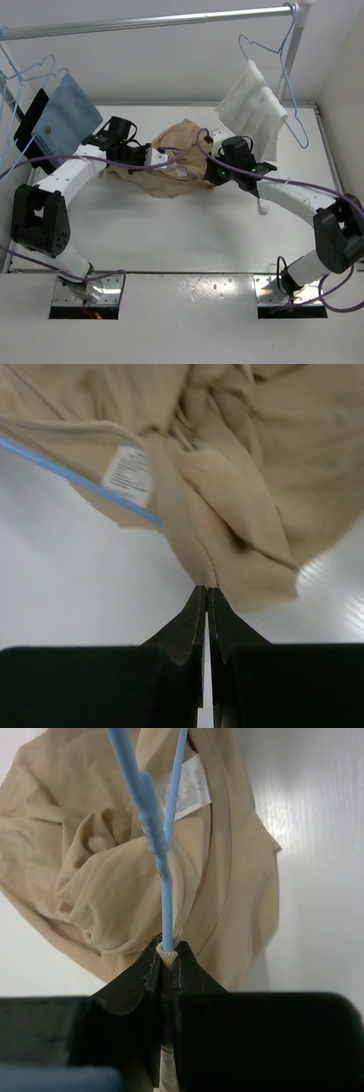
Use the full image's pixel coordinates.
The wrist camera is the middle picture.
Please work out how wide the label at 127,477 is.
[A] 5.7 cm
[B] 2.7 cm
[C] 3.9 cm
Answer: [B]
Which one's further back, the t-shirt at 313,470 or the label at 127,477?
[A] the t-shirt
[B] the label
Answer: [A]
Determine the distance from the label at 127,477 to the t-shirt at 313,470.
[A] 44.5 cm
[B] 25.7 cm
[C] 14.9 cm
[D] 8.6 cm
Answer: [C]
